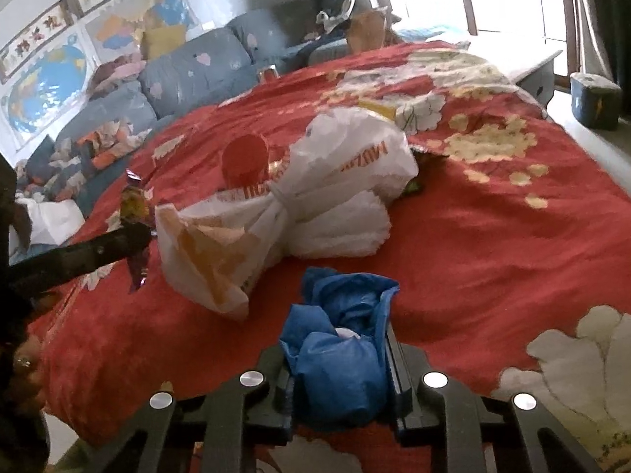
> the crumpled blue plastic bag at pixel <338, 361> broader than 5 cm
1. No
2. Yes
1
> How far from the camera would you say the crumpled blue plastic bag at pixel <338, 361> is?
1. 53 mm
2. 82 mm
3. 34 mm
2
